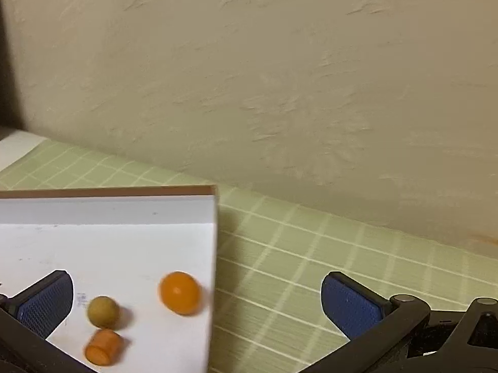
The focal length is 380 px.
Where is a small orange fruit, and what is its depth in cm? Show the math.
Location: (180, 294)
Edge pixels: (161, 280), (199, 305)
Size in the image = sqrt((199 - 161)^2 + (305 - 280)^2) = 45 px
True size: about 3.4 cm
Depth = focal length * true size / size in the image = 380 * 3.4 / 45 = 28.7 cm
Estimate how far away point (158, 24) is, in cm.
40.1
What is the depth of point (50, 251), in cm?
34.9
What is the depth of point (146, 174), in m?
0.456
